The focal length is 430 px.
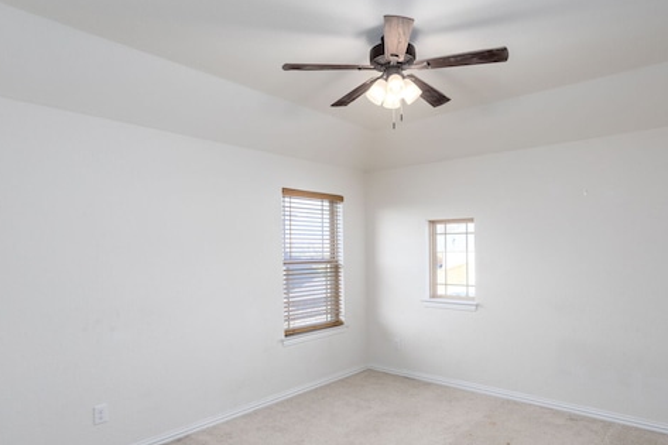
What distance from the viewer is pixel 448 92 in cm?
341

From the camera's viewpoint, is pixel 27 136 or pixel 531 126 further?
pixel 531 126

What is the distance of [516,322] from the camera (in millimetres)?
3905

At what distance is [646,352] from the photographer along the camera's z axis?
3172 millimetres

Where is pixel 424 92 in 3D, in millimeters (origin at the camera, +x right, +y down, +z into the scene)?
(551, -770, 2611)

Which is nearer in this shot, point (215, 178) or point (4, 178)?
point (4, 178)

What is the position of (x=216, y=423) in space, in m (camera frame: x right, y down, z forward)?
(-0.95, 1.66, 3.59)

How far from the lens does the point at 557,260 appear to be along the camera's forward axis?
3.69m

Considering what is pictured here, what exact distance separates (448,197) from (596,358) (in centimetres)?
202

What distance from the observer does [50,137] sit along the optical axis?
9.74 ft

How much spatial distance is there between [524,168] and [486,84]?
42.5 inches

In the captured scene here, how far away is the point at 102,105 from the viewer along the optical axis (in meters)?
3.11

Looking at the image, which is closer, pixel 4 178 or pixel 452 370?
pixel 4 178

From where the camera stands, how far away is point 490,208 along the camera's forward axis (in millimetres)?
4138

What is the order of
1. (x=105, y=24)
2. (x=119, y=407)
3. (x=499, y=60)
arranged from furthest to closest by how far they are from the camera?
(x=119, y=407)
(x=105, y=24)
(x=499, y=60)

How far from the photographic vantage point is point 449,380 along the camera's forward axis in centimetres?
431

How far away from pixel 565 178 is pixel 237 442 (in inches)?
136

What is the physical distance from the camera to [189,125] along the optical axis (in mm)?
3549

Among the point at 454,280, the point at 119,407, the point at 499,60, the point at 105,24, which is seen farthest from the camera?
the point at 454,280

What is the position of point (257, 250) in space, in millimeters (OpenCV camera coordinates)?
(-685, 272, 4091)

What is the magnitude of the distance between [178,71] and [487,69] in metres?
2.11

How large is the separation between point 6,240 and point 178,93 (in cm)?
141

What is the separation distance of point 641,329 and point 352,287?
9.27 ft
